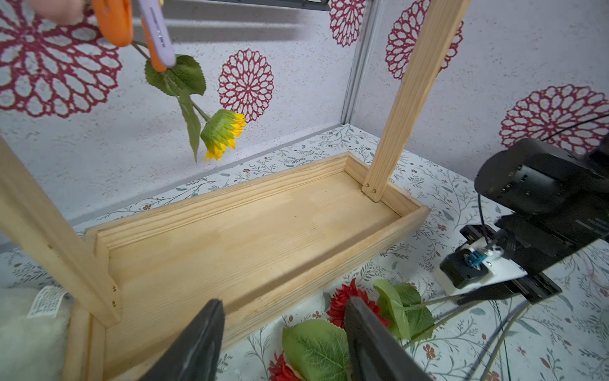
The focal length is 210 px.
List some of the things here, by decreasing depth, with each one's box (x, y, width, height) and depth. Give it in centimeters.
- wooden shelf rack: [0, 0, 469, 381]; 38.3 cm
- yellow sunflower: [201, 109, 45, 52]; 30.8 cm

